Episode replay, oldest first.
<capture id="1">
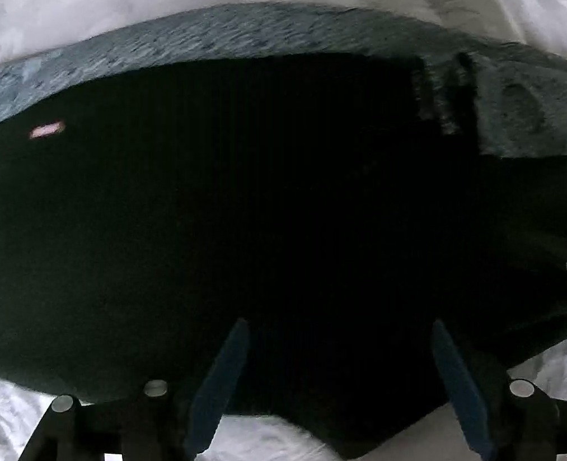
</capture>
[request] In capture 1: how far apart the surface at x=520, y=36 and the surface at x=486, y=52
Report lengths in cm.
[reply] 4.4
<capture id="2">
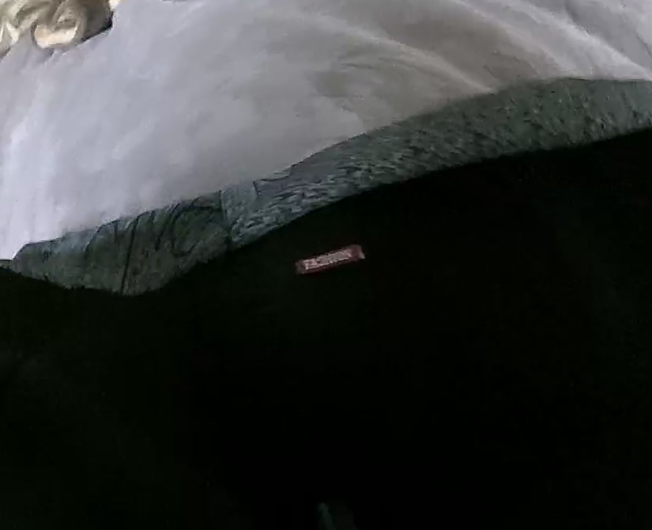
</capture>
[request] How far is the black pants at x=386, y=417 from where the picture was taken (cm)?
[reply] 14.1
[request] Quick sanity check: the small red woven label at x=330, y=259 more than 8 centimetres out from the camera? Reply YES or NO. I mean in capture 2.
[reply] YES
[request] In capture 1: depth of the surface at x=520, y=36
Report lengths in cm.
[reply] 15.7
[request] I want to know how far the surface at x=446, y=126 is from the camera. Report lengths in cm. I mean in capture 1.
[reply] 15.0
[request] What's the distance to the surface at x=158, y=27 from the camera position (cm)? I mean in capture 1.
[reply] 15.7
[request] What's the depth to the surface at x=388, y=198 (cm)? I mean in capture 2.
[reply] 18.0
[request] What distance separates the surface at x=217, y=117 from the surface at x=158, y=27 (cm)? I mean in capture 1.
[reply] 7.2
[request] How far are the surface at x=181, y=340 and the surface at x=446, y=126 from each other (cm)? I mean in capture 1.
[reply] 16.2
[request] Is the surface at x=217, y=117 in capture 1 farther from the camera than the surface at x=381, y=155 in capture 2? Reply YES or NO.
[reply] NO
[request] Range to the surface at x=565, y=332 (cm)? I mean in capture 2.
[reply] 14.5
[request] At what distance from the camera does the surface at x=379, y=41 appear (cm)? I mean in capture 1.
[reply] 15.5
